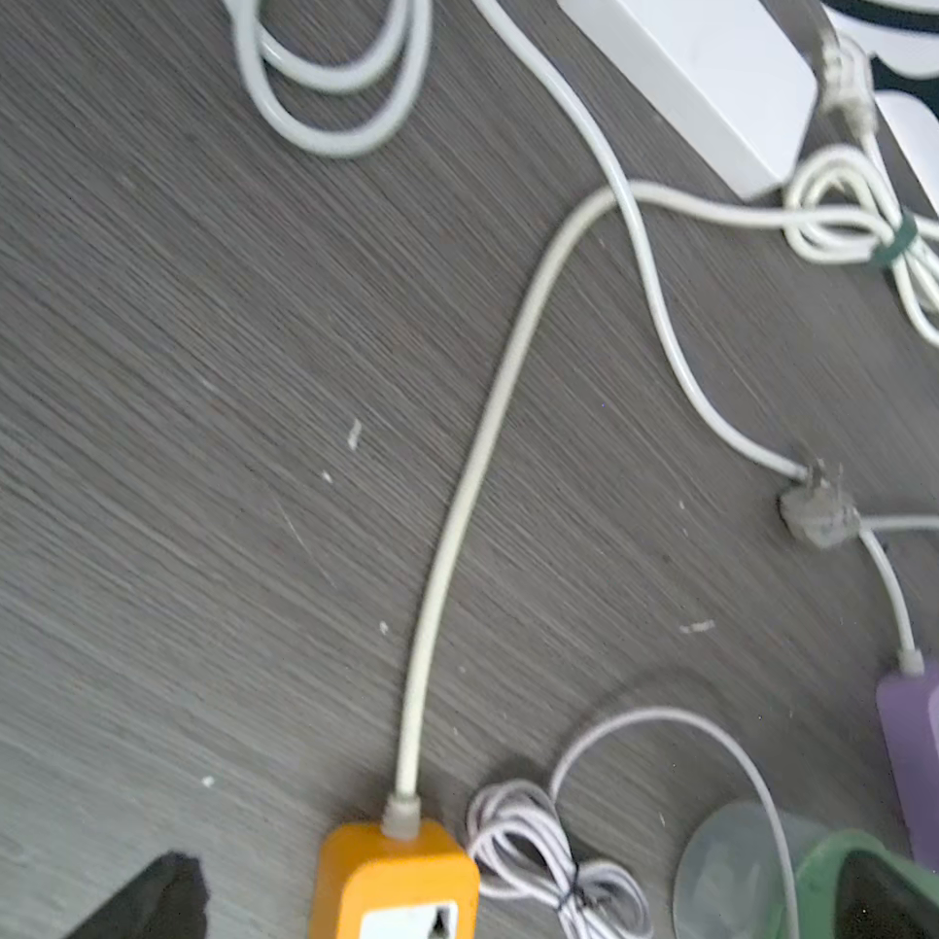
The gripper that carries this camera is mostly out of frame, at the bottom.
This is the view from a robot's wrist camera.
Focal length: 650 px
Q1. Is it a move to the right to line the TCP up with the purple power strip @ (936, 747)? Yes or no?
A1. yes

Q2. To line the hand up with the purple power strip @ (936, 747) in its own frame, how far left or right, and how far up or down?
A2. right 24.3 centimetres, down 18.1 centimetres

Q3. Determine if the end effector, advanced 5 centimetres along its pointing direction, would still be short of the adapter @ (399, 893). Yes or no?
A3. yes

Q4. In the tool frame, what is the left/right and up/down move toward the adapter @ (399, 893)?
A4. left 3.4 centimetres, down 10.6 centimetres

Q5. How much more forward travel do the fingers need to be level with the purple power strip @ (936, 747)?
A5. about 21.1 centimetres

